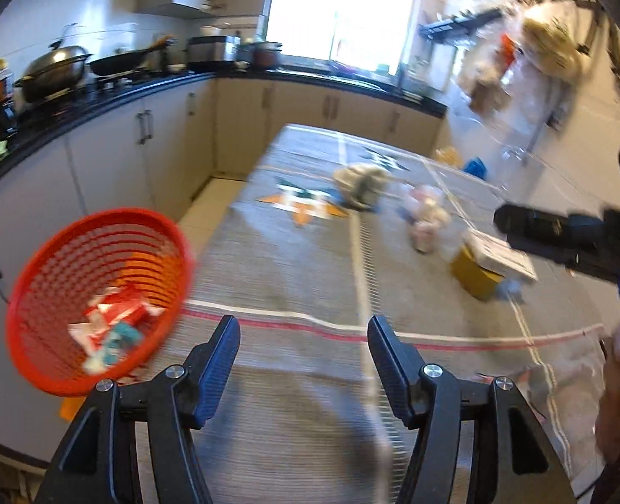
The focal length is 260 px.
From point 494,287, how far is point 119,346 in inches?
15.22

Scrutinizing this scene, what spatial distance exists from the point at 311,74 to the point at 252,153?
0.72m

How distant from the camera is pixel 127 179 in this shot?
0.75m

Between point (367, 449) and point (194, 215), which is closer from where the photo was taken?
point (367, 449)

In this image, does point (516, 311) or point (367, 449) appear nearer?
point (367, 449)

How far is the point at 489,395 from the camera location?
0.06m

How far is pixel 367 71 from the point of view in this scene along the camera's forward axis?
1.62 metres

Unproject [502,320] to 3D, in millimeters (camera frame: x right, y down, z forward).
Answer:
(209, 74, 212)

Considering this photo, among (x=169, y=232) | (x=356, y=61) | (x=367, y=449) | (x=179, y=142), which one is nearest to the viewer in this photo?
(x=367, y=449)

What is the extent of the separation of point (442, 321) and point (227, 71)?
170.2 centimetres

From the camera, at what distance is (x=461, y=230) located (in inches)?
13.09

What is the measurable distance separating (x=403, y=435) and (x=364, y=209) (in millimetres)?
253

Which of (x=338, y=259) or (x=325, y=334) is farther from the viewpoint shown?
(x=338, y=259)

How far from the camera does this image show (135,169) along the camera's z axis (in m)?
0.79

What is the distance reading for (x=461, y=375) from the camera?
6.29 inches

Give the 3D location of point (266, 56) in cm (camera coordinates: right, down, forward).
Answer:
(-29.7, -138.5, 140.8)

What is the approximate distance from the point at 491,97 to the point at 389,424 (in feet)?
4.24

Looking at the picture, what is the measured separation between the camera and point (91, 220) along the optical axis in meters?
0.20

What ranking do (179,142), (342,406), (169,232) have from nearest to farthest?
(342,406), (169,232), (179,142)

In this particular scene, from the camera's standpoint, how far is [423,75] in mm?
1428

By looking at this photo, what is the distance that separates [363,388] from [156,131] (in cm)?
115.6

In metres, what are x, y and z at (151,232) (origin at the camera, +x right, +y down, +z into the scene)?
(-0.163, -0.020, 0.227)

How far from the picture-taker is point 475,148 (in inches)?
38.51
